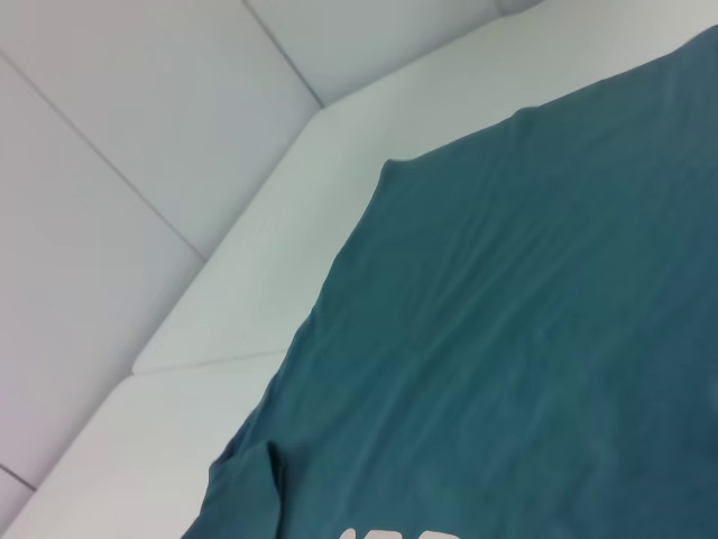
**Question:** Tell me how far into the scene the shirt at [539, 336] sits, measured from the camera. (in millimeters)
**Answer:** 453 mm

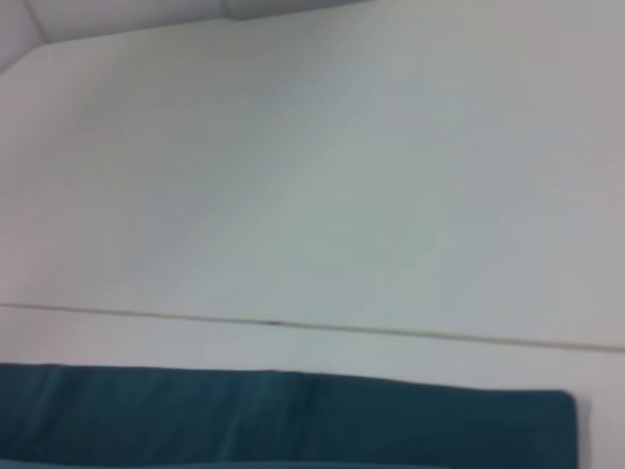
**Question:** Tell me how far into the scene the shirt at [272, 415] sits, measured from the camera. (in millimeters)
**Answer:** 370 mm

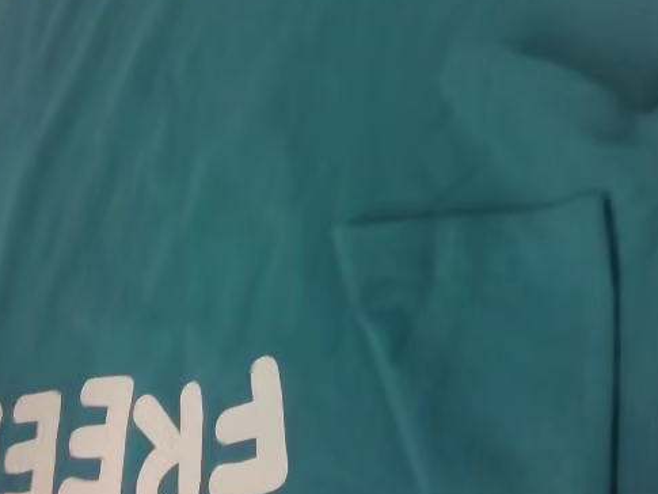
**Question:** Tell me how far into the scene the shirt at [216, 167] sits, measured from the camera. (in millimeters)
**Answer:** 348 mm

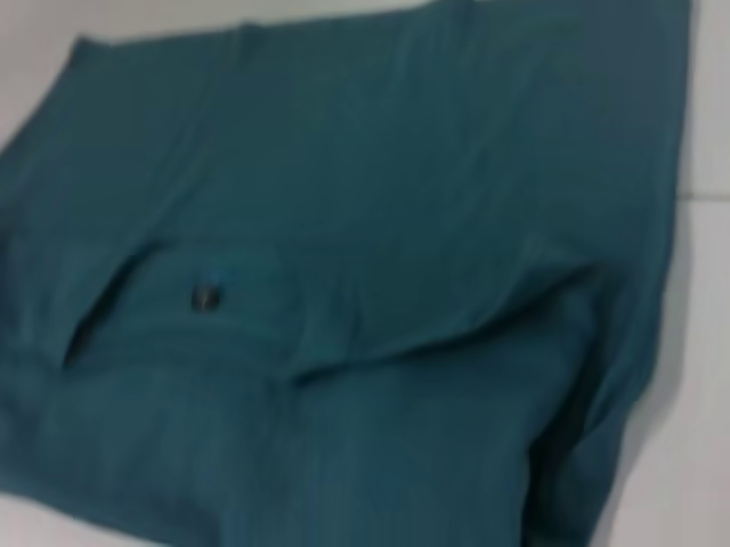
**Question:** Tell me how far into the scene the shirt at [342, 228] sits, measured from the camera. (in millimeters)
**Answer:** 436 mm

